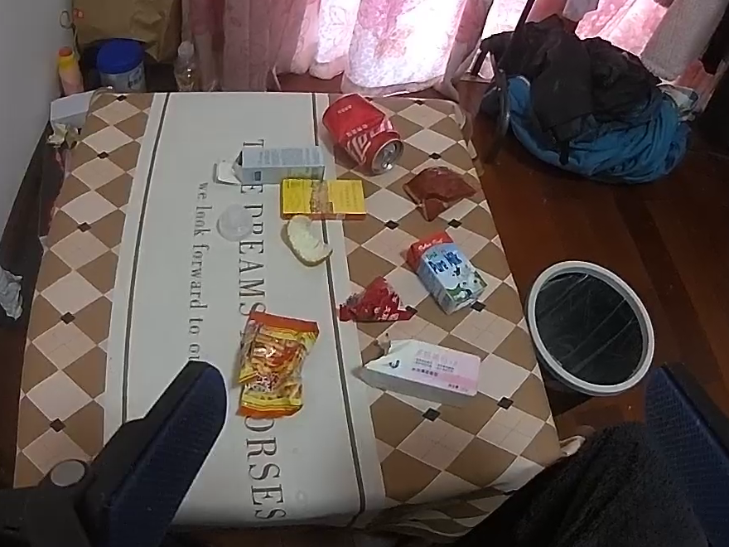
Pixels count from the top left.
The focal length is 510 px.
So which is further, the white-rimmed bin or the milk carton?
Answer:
white-rimmed bin
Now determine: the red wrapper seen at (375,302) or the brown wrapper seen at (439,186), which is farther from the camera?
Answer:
brown wrapper
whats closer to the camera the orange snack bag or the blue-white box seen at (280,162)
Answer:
orange snack bag
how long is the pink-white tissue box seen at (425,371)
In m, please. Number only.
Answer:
0.103
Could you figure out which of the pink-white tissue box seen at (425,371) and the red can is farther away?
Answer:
red can
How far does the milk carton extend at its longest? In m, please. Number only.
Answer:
0.091
